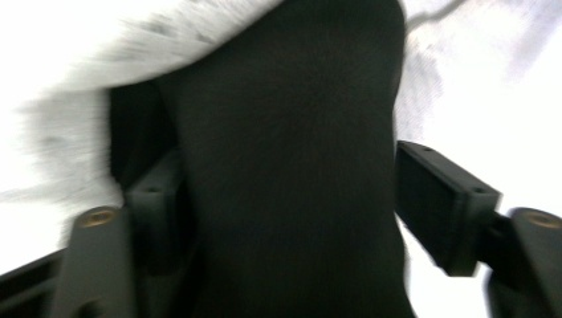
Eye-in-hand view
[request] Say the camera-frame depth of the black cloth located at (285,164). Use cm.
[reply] Somewhere near 7.5 cm.
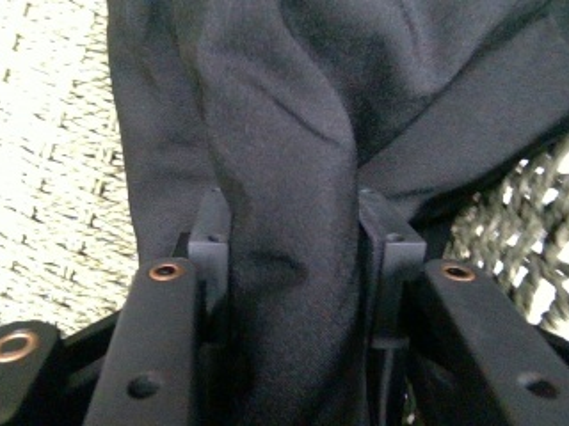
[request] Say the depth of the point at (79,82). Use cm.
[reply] Somewhere near 14.2 cm.
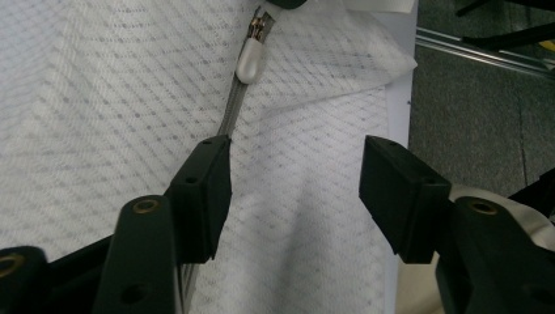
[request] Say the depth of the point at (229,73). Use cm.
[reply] Somewhere near 14.7 cm.
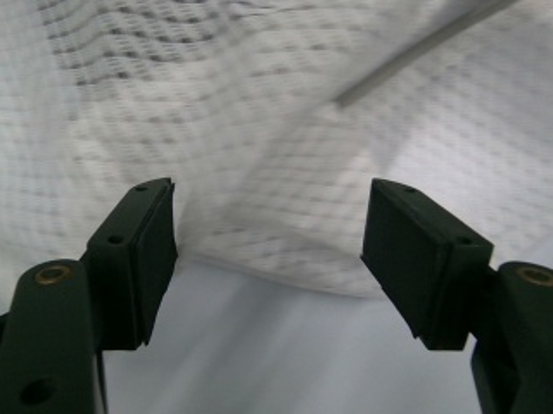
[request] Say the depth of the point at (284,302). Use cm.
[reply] Somewhere near 14.5 cm.
